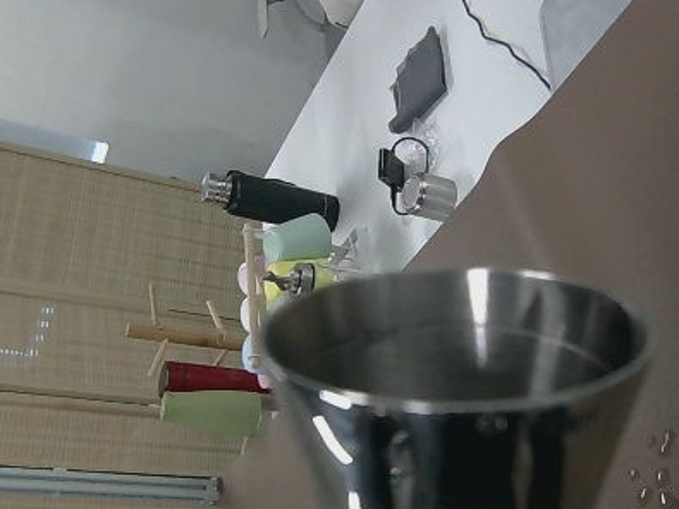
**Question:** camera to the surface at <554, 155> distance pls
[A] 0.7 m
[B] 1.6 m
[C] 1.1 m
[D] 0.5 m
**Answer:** A

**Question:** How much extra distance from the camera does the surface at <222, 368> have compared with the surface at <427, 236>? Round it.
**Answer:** 0.3 m.

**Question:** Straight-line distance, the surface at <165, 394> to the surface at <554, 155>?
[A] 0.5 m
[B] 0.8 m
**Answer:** B

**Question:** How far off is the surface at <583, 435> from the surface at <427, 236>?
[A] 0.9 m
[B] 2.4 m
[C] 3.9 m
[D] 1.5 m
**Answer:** A

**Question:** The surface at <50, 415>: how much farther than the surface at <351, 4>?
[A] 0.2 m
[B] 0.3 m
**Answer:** B

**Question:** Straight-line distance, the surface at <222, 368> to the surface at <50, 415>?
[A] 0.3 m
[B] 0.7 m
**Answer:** B

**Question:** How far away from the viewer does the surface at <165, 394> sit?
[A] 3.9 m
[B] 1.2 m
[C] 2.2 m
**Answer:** B

